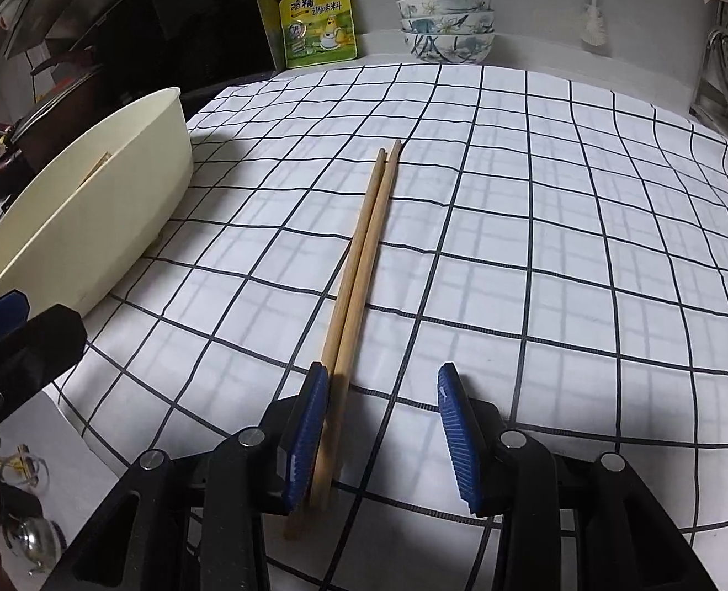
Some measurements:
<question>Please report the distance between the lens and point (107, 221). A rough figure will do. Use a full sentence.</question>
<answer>Seen from the camera, point (107, 221) lies at a depth of 16 cm.</answer>
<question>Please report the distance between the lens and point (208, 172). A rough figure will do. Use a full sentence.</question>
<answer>Seen from the camera, point (208, 172) lies at a depth of 27 cm.</answer>
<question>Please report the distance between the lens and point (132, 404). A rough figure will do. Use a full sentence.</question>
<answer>Seen from the camera, point (132, 404) lies at a depth of 14 cm.</answer>
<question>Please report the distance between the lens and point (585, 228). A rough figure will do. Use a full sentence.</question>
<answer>Seen from the camera, point (585, 228) lies at a depth of 16 cm.</answer>
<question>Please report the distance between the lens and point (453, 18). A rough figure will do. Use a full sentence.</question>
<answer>Seen from the camera, point (453, 18) lies at a depth of 27 cm.</answer>
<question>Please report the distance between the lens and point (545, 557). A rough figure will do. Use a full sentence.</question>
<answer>Seen from the camera, point (545, 557) lies at a depth of 4 cm.</answer>
